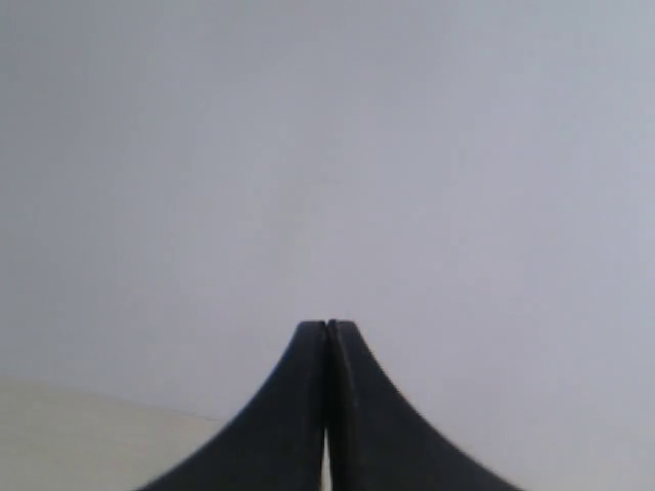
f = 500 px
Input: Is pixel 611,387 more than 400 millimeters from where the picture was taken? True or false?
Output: true
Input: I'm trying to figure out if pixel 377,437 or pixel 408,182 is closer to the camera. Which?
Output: pixel 377,437
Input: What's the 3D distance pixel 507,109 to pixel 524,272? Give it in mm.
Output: 228
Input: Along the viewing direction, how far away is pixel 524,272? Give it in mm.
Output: 715
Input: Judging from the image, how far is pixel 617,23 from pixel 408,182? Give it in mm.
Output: 334
